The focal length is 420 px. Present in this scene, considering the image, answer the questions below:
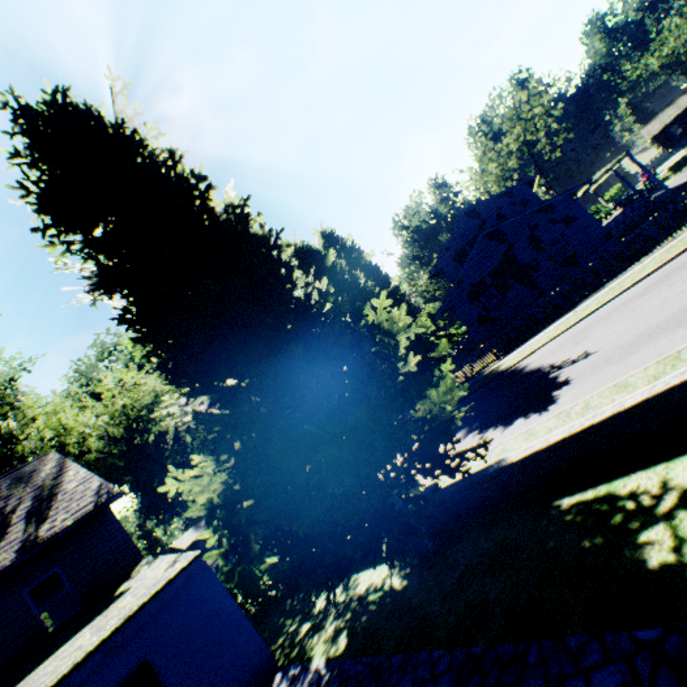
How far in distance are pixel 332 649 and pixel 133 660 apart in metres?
4.57

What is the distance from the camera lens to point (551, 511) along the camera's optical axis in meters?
7.70

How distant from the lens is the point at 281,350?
9.52 m

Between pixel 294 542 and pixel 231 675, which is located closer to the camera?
pixel 294 542

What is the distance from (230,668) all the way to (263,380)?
7.50 m

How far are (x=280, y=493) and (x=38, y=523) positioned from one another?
1156cm

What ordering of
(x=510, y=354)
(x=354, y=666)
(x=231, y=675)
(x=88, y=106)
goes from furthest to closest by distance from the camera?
1. (x=510, y=354)
2. (x=231, y=675)
3. (x=88, y=106)
4. (x=354, y=666)

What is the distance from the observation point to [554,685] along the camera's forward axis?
4858 millimetres

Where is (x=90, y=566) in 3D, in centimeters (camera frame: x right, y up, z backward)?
(-847, -740, -1454)

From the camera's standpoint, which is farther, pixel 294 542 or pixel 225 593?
pixel 225 593

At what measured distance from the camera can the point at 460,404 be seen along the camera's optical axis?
902 inches

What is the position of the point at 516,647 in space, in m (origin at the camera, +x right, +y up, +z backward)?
(2.24, -3.91, -5.72)

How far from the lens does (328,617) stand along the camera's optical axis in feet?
37.9

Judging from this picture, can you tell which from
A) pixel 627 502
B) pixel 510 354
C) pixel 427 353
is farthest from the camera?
pixel 427 353

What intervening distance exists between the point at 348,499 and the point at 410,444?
292cm

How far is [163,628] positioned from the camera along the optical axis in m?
10.6

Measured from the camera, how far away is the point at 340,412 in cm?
982

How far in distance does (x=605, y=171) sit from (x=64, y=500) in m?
35.7

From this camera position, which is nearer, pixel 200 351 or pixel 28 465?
pixel 200 351

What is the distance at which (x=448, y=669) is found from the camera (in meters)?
6.36

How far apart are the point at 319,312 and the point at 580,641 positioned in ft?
21.9

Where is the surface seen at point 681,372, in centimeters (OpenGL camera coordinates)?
(512, -43, -640)

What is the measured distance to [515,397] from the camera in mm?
15723
